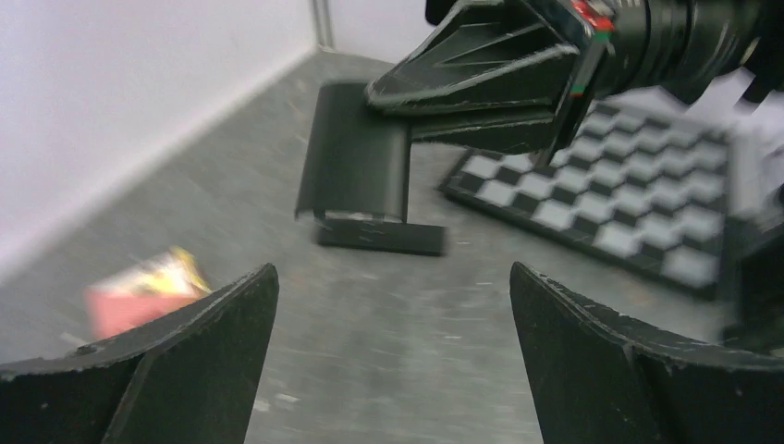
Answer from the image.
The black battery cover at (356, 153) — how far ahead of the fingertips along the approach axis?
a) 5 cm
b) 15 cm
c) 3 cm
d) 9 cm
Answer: c) 3 cm
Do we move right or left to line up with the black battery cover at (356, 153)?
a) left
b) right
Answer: a) left
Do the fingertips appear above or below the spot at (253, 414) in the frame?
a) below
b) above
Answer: b) above
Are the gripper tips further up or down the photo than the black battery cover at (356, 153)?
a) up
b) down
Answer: b) down
